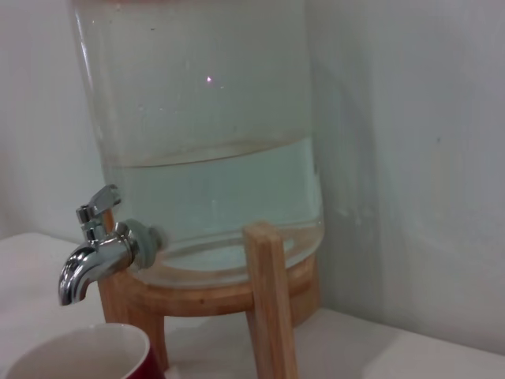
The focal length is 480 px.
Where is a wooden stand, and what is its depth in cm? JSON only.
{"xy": [279, 298], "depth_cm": 26.0}
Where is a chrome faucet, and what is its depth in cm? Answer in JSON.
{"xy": [107, 253], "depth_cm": 28.5}
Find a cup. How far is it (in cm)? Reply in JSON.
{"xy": [104, 350], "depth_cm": 29.5}
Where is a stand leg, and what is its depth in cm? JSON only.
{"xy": [271, 328], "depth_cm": 26.6}
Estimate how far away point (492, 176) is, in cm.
33.7
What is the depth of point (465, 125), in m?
0.339
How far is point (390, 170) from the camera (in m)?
0.386
